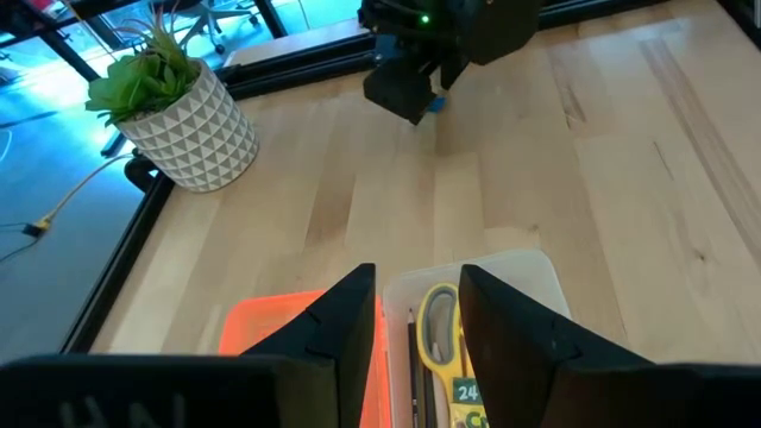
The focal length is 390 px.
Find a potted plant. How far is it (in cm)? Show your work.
Pixel: (162, 96)
Opposite edges: (127, 137), (216, 76)
Span in pixels = √((216 − 127)² + (137 − 76)²) = 108 px
Physical span ≈ 12.7 cm
Distance = focal length × physical span / span in pixels = 390 × 12.7 / 108 = 45.9 cm
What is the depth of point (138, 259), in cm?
49.1
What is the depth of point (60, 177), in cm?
268.3
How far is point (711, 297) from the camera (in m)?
0.273
